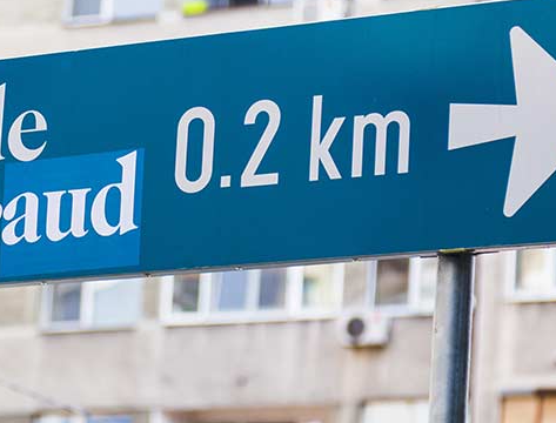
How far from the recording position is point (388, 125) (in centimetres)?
721

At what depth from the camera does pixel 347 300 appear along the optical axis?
3828cm

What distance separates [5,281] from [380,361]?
30260mm

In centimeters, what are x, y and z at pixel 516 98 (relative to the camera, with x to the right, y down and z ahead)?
(62, -29, 700)

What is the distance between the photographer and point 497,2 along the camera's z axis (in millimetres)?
7044

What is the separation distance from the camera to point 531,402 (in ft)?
121

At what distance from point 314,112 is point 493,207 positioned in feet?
2.08

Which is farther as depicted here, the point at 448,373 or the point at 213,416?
the point at 213,416

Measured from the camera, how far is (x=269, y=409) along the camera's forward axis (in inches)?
1514

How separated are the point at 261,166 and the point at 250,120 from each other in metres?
0.14

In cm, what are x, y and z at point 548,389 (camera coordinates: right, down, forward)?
(365, 241, 3675)

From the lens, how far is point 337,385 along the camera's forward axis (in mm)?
37957

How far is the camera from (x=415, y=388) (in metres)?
37.4

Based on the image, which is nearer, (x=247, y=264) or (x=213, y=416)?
(x=247, y=264)

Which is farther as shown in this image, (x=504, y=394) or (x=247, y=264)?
(x=504, y=394)

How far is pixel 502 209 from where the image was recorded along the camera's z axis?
6.93 m

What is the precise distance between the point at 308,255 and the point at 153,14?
33.4 meters

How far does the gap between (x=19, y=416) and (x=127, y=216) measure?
107 ft

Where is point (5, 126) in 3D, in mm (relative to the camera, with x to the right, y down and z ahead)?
(-787, -246, 7778)

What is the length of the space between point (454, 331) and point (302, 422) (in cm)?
3192

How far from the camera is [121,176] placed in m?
7.56
